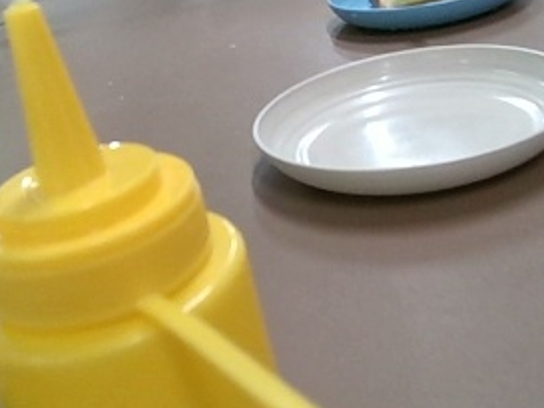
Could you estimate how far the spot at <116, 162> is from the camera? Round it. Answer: approx. 12 cm
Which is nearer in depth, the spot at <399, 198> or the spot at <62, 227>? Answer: the spot at <62, 227>
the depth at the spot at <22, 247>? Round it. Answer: approx. 11 cm
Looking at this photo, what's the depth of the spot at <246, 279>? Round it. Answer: approx. 13 cm
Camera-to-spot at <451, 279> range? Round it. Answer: approx. 34 cm
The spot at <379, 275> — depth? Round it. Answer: approx. 36 cm
